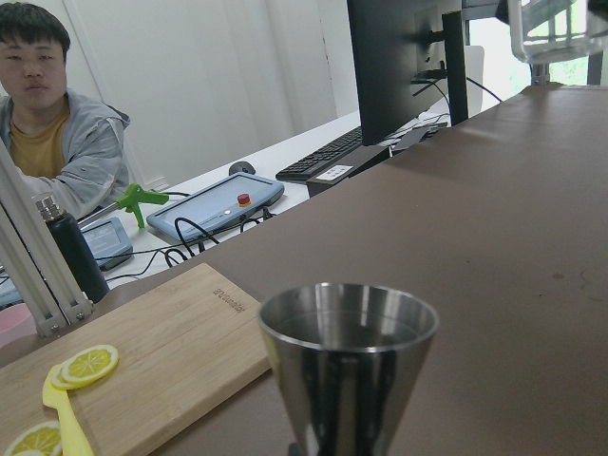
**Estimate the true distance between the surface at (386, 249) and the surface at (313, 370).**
Somewhere around 51.1 cm.

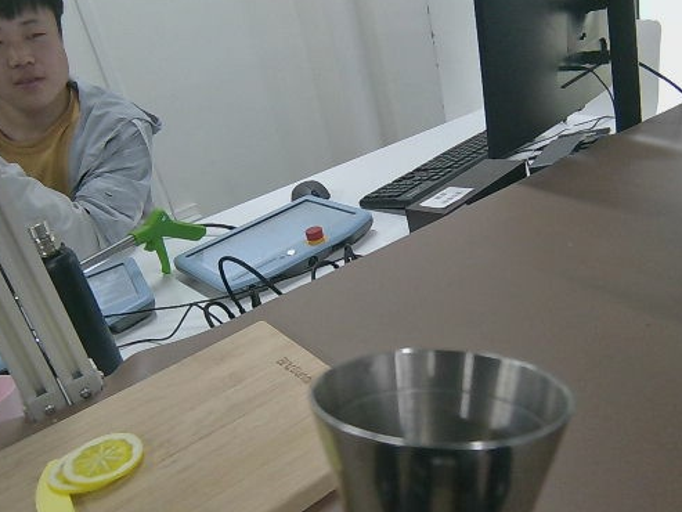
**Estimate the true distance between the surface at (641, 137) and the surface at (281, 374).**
Somewhere around 68.8 cm.

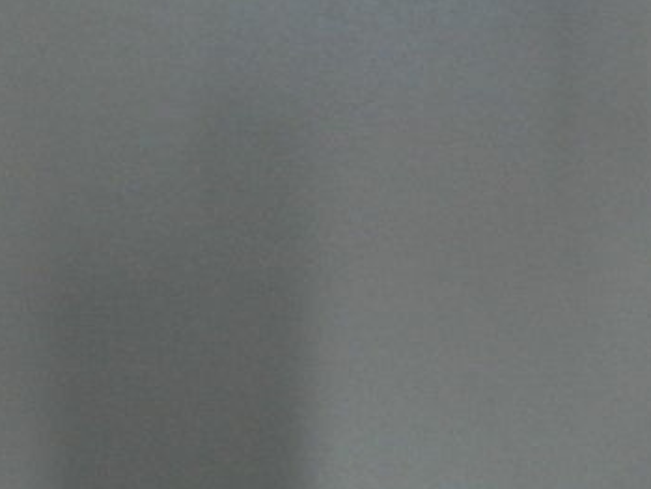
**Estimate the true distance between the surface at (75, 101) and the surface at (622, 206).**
Somewhere around 20.8 cm.

